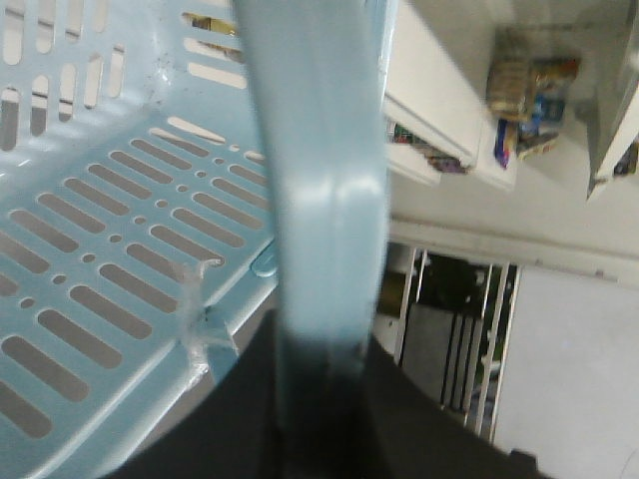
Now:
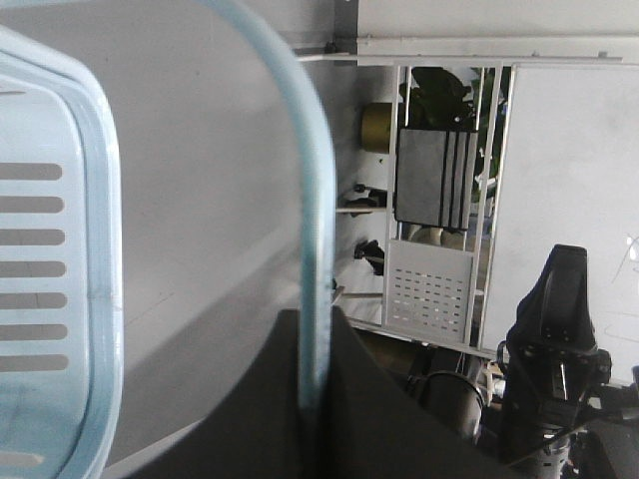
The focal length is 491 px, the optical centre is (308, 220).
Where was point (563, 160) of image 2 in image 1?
[564, 362]
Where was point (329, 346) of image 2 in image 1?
on the gripper
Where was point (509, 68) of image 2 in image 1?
[515, 267]
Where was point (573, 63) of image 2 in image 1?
[575, 273]
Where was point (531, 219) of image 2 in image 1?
[531, 417]
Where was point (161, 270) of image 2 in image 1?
hidden
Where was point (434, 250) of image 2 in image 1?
hidden
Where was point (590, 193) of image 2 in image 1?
[590, 401]
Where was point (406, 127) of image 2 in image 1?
[418, 301]
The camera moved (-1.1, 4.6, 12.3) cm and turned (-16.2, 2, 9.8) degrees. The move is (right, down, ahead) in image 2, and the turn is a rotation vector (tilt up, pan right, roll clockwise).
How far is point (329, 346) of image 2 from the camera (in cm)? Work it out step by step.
In image 1: it moves with the camera, so can't triangulate
Depth by eye ≈ 9.5 cm
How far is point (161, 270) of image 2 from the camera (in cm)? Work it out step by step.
In image 1: hidden, so can't triangulate
Depth by eye ≈ 135.4 cm
